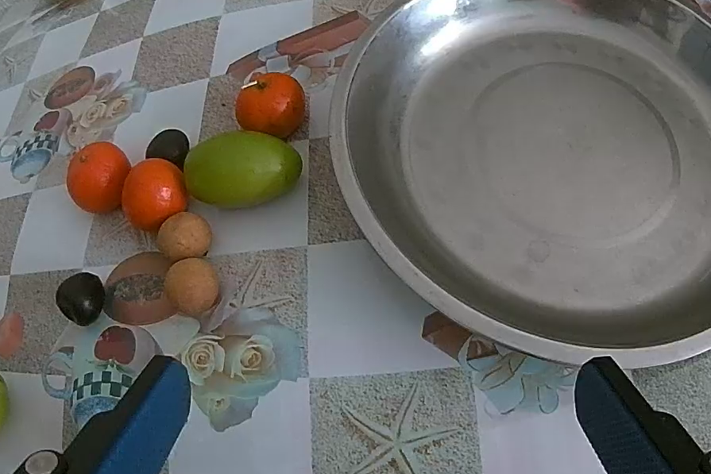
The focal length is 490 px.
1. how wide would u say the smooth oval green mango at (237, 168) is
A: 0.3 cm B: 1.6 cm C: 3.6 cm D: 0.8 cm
C
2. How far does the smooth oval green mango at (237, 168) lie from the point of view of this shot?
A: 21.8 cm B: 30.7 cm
A
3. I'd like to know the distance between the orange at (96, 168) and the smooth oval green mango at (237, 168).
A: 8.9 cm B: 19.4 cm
A
